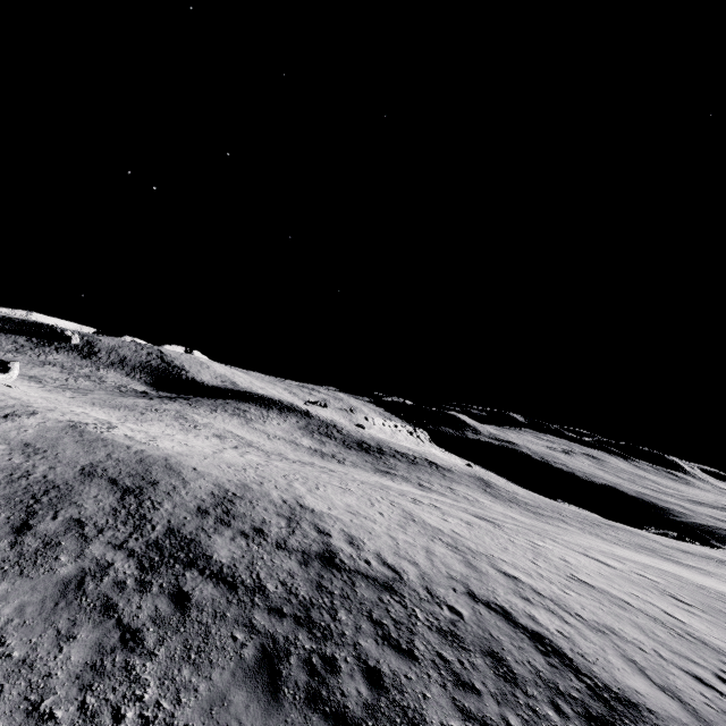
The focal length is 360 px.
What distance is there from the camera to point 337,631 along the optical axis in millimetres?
7648

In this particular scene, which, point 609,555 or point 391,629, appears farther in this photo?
point 609,555

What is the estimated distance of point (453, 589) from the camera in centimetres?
1054

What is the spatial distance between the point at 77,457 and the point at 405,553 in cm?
1159

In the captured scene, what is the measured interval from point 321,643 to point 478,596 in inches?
215

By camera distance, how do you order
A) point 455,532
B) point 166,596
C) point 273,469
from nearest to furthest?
point 166,596 → point 455,532 → point 273,469

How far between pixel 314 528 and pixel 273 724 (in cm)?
657

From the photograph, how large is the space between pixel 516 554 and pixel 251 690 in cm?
1311

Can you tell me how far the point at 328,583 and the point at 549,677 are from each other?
5.25m

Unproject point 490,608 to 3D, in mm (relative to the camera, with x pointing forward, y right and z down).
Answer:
(10039, 3529, 6792)

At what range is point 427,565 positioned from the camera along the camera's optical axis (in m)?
11.6

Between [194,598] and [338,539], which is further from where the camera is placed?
[338,539]

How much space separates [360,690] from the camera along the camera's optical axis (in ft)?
21.1

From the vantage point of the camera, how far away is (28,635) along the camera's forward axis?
5.81 metres

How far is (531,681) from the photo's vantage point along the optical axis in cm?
767

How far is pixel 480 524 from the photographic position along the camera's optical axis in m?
19.6

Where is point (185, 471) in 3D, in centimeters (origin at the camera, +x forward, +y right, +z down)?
(1394, -682, 416)

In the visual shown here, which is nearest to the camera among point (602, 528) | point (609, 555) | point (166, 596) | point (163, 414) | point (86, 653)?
point (86, 653)

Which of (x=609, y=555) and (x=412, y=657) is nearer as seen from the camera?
(x=412, y=657)

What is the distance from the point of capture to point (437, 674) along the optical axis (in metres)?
7.20

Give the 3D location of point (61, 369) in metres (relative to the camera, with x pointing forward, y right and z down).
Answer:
(79.62, -66.06, 1.37)

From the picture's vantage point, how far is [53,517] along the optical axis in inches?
347

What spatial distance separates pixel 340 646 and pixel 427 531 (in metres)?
8.63
